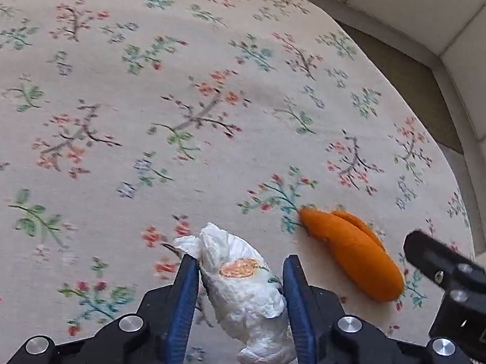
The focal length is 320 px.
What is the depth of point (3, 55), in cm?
17.5
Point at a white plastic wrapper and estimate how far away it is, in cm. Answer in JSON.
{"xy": [249, 305], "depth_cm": 9.9}
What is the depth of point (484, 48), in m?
0.663
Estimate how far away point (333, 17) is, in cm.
85.7
